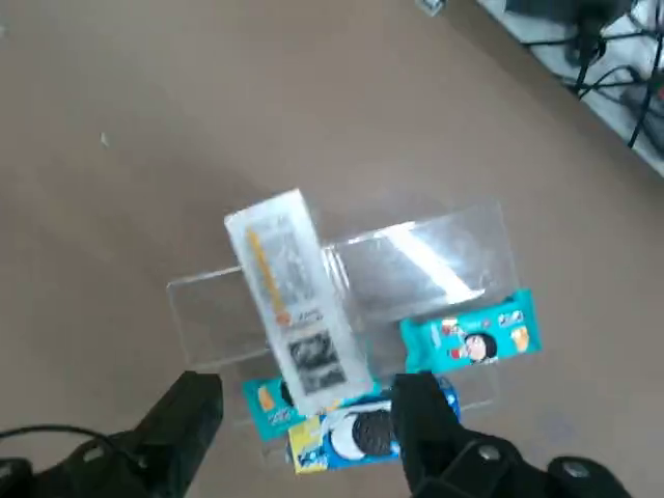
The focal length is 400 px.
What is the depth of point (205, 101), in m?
0.47
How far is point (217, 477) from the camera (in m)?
0.50
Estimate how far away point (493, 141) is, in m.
0.47
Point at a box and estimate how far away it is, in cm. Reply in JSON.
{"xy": [299, 311], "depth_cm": 17.7}
